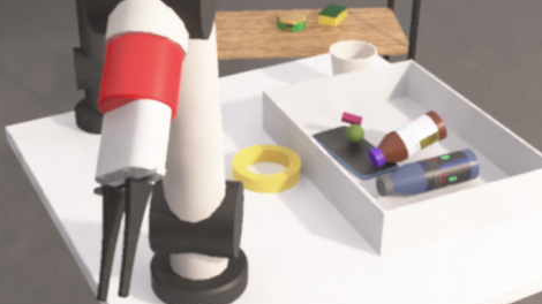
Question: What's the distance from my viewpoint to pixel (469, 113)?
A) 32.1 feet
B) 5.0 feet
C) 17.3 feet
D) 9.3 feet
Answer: B)

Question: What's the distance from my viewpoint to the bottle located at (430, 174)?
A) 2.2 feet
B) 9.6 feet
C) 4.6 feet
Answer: C)

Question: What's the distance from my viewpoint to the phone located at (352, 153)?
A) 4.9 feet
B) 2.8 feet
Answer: A)

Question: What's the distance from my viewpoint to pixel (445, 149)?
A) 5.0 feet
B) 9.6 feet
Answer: A)

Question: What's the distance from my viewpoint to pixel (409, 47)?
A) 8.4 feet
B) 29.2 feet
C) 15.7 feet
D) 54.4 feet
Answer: A)

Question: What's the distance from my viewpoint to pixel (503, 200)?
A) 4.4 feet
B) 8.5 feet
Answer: A)

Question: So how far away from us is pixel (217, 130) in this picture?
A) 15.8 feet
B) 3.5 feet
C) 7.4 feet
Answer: B)

